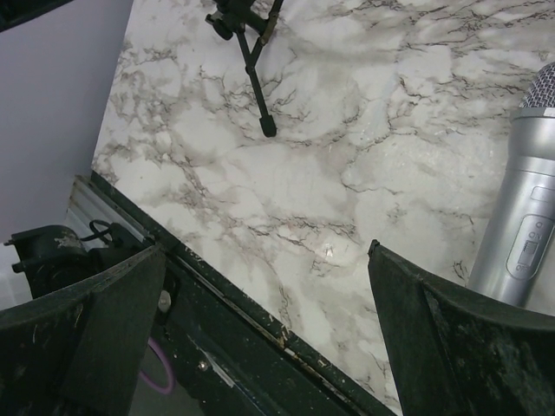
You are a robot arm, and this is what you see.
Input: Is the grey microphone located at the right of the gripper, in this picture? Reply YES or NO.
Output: YES.
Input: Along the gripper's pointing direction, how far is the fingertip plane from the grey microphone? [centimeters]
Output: Around 3 cm to go.
